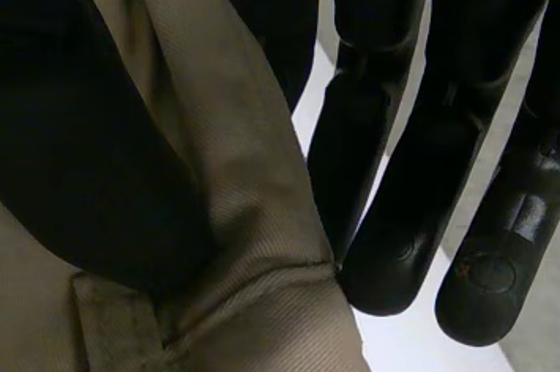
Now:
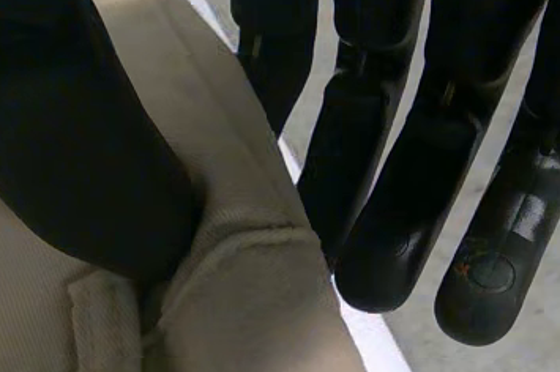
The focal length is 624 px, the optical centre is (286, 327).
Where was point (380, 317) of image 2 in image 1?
hidden
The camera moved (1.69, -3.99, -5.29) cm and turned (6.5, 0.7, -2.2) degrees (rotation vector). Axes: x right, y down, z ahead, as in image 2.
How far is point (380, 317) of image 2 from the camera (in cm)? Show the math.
In image 1: hidden, so can't triangulate
Depth ≈ 68.1 cm
